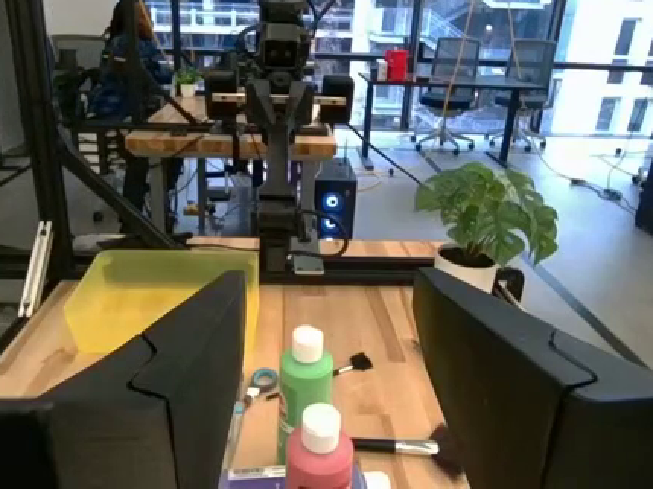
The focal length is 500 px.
**Question:** Compute the distance from the fingertips to the pink bottle at pixel 318,444.
A: 55.4 cm B: 27.4 cm C: 6.7 cm D: 13.6 cm
**Answer:** B

